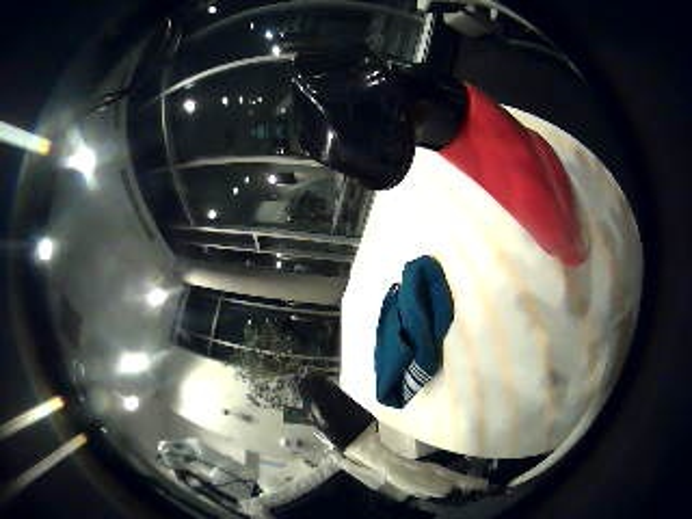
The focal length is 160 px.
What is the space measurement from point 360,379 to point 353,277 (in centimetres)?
71.8

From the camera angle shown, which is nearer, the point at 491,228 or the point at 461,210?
the point at 491,228

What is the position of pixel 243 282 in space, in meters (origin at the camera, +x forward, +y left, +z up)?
(2.956, 2.017, -0.538)

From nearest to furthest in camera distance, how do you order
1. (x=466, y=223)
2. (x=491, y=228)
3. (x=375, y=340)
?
(x=491, y=228), (x=466, y=223), (x=375, y=340)

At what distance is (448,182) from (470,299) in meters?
0.260

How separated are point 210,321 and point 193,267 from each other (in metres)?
1.410

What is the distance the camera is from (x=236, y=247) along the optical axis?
298.2 cm

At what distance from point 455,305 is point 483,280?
81 millimetres

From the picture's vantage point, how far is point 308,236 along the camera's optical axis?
2759mm

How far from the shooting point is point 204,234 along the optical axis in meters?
2.886

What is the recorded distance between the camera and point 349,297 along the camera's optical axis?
133.9 centimetres

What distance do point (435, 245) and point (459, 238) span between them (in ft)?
0.255

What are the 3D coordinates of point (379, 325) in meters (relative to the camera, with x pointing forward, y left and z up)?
(0.444, -0.103, -0.202)

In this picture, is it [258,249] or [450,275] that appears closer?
[450,275]

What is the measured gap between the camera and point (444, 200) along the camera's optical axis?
335 mm

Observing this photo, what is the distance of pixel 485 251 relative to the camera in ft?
0.720

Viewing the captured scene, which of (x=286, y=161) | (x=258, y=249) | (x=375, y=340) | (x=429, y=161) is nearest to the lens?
(x=429, y=161)

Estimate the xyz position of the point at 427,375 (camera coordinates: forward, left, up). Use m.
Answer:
(0.244, -0.158, -0.227)

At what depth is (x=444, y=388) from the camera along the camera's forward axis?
23.5 cm

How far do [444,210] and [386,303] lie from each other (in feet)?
0.980

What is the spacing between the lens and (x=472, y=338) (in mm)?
213

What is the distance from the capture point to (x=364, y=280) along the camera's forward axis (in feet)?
3.167

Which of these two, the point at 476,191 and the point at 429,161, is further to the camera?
the point at 429,161
